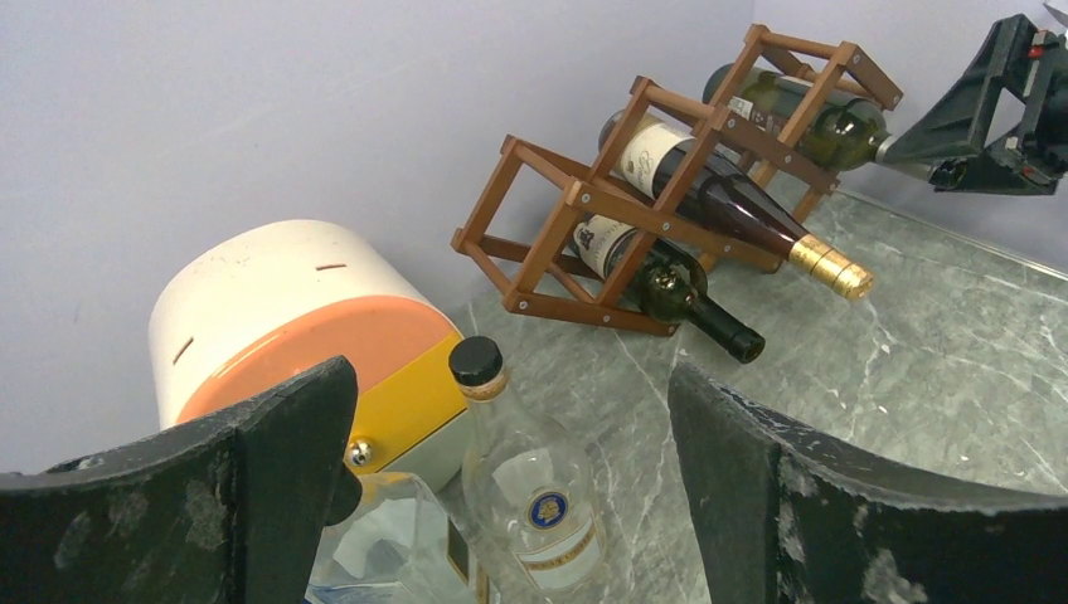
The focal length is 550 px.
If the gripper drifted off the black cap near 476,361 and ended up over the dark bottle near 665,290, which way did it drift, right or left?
right
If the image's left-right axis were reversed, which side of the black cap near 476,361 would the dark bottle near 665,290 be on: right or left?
left
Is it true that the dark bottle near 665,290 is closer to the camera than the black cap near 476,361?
no
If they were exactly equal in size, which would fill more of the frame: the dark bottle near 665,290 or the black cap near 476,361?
the black cap
